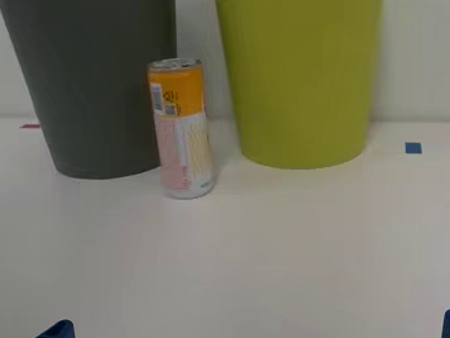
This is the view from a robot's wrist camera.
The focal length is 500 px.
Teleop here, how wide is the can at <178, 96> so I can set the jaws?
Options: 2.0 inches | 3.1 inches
2.0 inches
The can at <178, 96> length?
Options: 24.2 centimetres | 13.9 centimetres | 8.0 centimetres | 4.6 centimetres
13.9 centimetres
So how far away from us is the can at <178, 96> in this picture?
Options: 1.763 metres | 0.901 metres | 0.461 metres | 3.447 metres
0.461 metres
